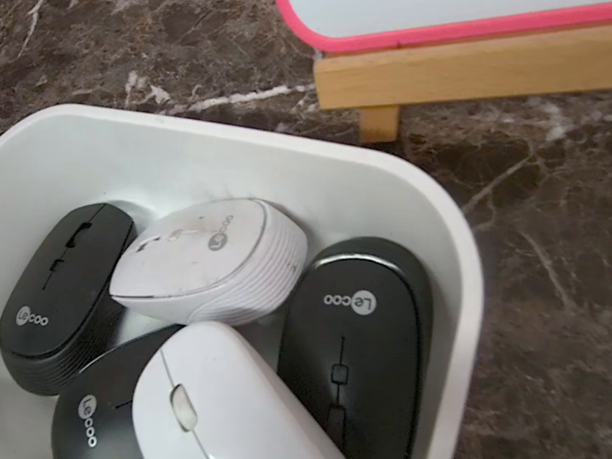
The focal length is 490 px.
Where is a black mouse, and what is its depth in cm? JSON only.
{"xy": [353, 357], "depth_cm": 18.6}
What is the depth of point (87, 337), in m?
0.24
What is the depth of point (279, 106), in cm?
28.5
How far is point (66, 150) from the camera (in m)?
0.26
